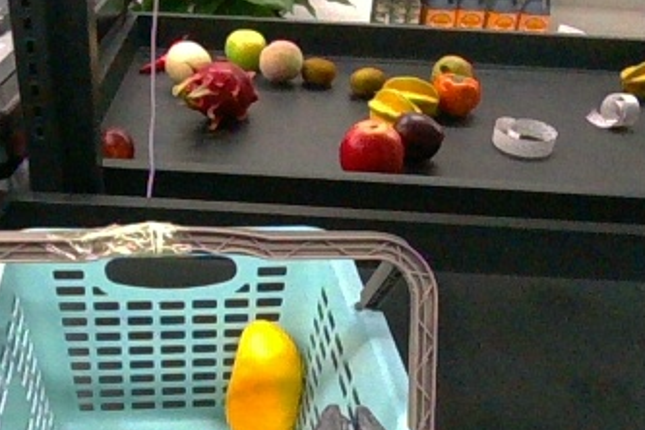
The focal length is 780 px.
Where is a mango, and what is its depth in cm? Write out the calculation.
Location: (266, 386)
Endpoints: (230, 382), (302, 399)
Apparent size = √((302 - 230)² + (399 - 382)²) = 74 px
Real size ≈ 6.4 cm
Distance from the camera = focal length × real size / apparent size = 780 × 6.4 / 74 = 67.5 cm
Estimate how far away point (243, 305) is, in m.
0.69
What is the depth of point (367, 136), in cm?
119.8
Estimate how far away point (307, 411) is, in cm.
66.6
